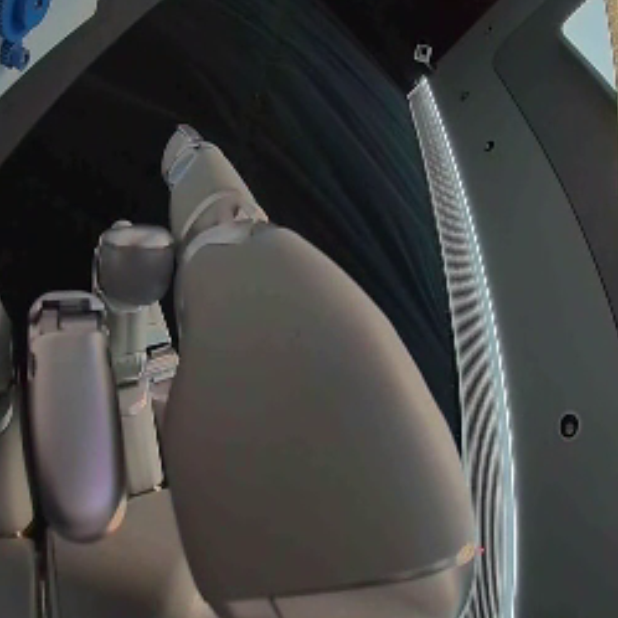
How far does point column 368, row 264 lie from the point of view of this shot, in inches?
About 50.5 in from the camera.
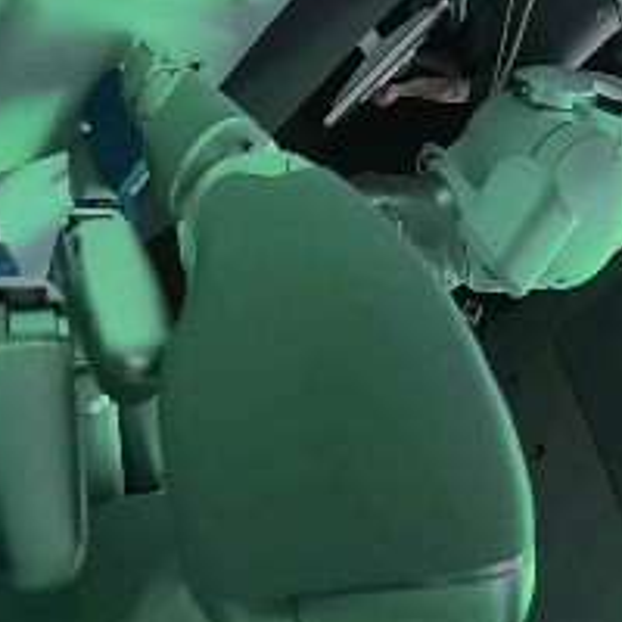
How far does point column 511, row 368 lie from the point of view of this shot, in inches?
About 107.9 in from the camera.
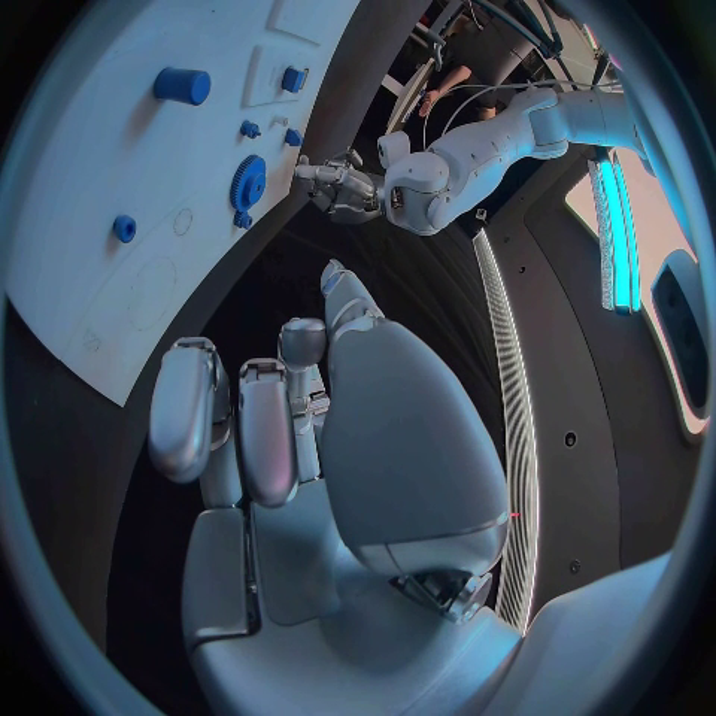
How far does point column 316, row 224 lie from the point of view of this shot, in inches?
About 32.5 in from the camera.
